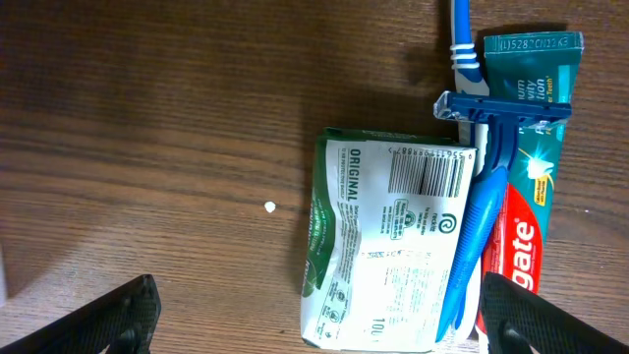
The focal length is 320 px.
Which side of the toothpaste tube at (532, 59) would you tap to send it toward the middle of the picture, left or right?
Right

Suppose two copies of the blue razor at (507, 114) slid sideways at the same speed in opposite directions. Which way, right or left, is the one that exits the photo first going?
Right

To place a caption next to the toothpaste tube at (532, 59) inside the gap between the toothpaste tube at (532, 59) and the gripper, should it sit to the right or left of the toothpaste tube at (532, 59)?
Left

